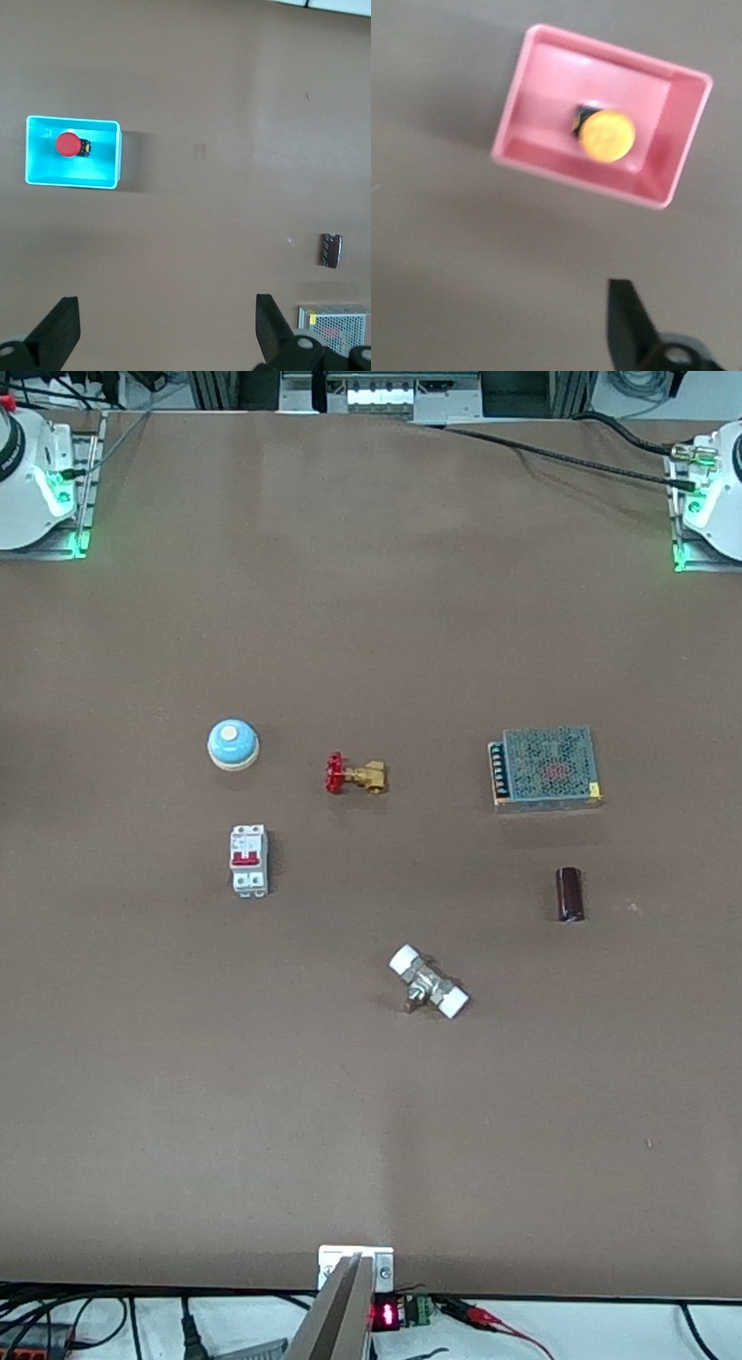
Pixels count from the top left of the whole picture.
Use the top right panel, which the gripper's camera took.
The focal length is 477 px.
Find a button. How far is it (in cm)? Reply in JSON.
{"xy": [606, 135], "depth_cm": 34.9}
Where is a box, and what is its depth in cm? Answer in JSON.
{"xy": [533, 114], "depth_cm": 43.5}
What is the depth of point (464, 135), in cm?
43.8
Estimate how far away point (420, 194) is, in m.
0.447
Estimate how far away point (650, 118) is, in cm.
43.4
